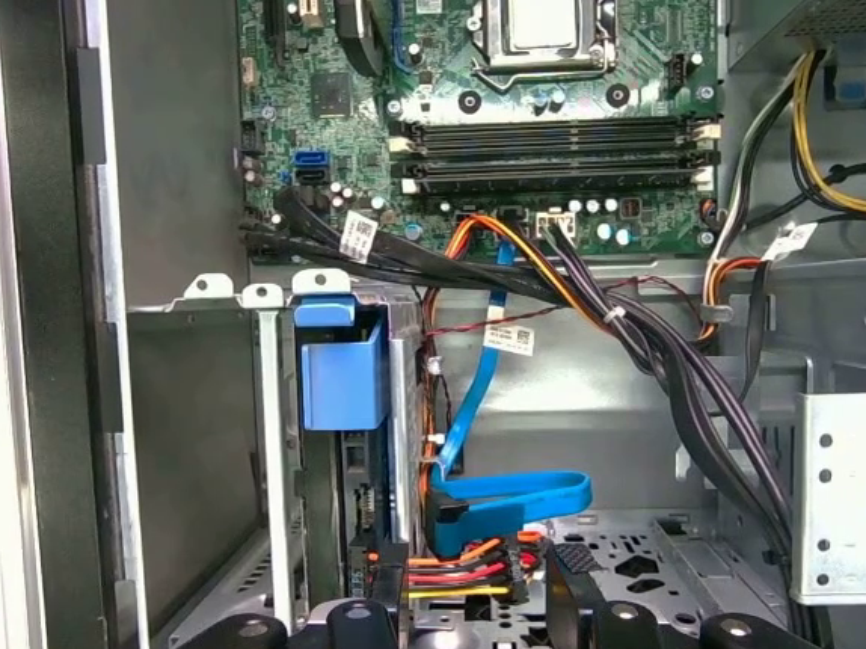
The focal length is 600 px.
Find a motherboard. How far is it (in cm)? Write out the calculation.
Location: (423, 98)
Edge pixels: (242, 113), (717, 113)
Apparent size = 717 - 242 = 475 px
True size ~ 24.6 cm
Distance = focal length * true size / apparent size = 600 * 24.6 / 475 = 31.1 cm
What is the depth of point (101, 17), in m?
0.165
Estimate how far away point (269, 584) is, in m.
0.241
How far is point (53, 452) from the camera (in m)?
0.168
